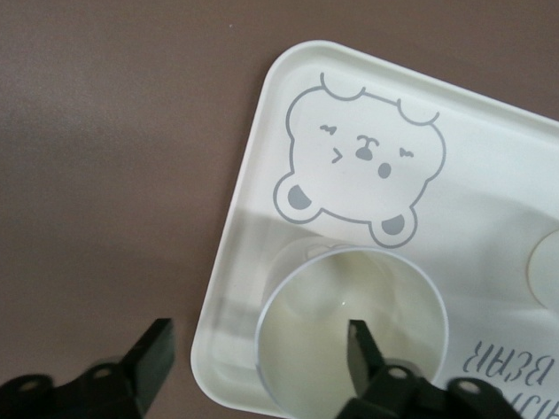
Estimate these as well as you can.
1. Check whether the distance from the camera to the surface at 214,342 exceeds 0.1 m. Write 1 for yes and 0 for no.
1
